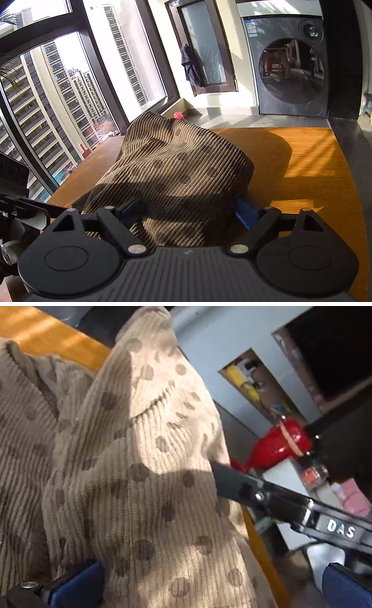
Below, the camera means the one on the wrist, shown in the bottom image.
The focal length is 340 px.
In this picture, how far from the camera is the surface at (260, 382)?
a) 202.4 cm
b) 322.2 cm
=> b
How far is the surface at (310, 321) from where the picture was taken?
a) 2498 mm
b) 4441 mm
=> a
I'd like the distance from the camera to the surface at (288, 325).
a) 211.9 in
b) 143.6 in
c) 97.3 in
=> c
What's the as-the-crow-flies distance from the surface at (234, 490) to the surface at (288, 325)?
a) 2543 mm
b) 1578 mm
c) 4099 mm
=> a
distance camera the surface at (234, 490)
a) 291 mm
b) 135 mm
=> a
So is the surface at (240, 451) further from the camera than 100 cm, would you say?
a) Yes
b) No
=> a
